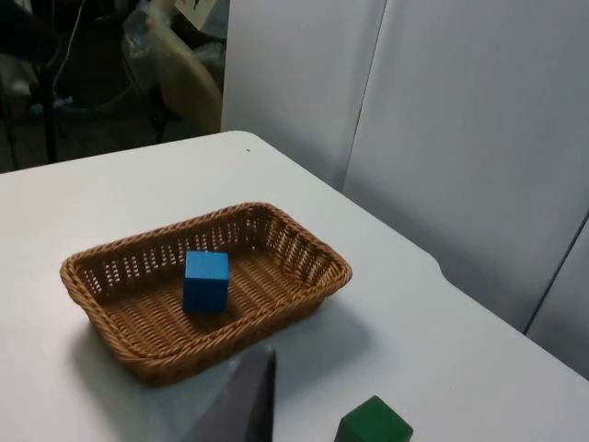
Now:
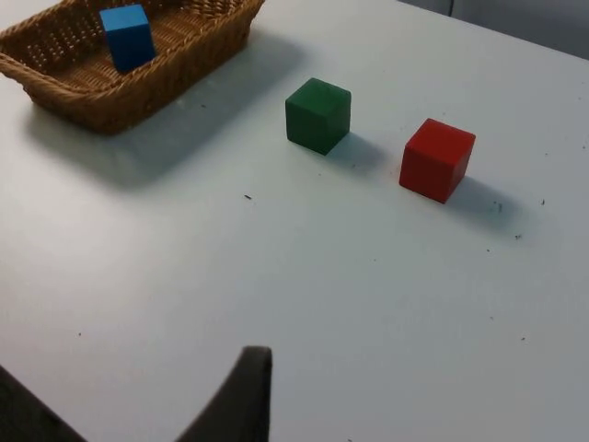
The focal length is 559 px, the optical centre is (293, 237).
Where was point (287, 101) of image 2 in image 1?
[343, 420]
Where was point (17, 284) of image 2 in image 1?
out of view
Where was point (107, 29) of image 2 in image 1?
[187, 273]
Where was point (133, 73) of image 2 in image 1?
[197, 341]
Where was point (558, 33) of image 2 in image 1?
out of view
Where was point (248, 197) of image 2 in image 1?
out of view
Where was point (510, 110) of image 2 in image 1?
out of view
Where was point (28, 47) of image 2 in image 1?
[107, 266]
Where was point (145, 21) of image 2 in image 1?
[226, 276]
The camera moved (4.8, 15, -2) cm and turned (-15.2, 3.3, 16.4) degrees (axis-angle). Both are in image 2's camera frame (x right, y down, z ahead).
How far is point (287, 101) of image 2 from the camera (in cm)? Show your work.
In image 1: (343, 420)
Lens distortion: small
Without the rotation = (343, 420) rotated by (15.2, -3.3, -16.4) degrees = (336, 251)
Disparity in y = 251 - 101 = 150 px
Pixels from centre = 251 - 237 = 14 px
Depth = (focal length * move down - pixels from centre * move ahead) / disparity = (559 * 15 - 14 * (-2)) / 150 = (8385 - (-28)) / 150 = 8413 / 150 = 56.1 cm
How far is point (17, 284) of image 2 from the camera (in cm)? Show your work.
In image 1: out of view, so can't triangulate
Depth ≈ 48.4 cm
